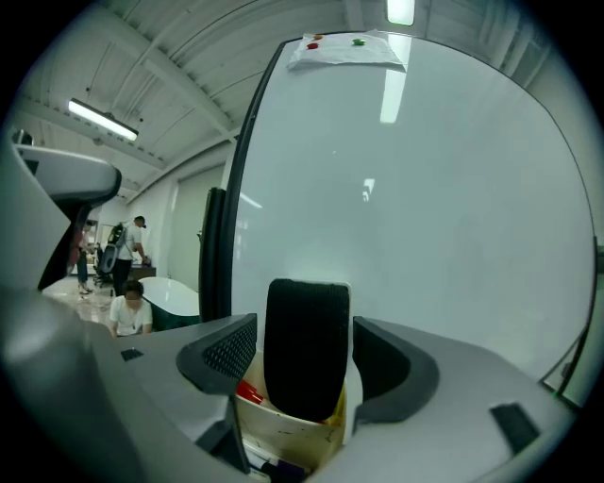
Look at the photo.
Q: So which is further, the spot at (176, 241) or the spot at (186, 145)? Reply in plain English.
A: The spot at (176, 241) is deeper.
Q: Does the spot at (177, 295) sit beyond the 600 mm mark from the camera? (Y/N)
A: Y
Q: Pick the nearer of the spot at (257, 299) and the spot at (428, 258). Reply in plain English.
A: That would be the spot at (428, 258).
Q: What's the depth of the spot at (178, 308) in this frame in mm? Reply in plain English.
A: That's 1117 mm.
